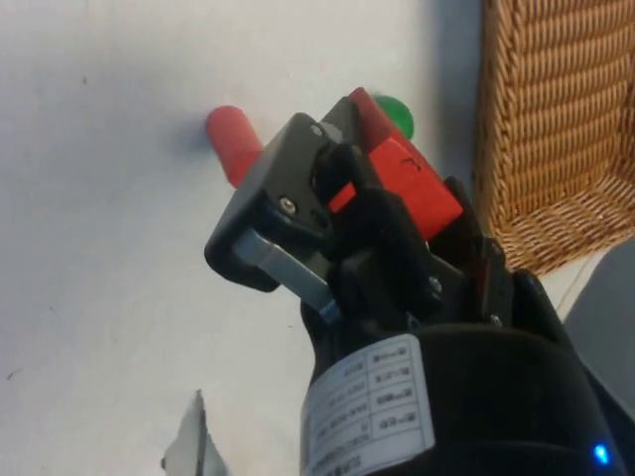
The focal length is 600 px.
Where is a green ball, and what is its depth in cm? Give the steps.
Pixel: (395, 109)
Edges: (384, 95), (413, 130)
Size in pixels = √((413 − 384)² + (130 − 95)²) = 45 px
True size ≈ 3.2 cm
Depth = focal length × true size / size in pixels = 600 × 3.2 / 45 = 42.7 cm
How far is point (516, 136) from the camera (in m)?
0.49
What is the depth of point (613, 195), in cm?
56.0
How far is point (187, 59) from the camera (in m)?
0.37
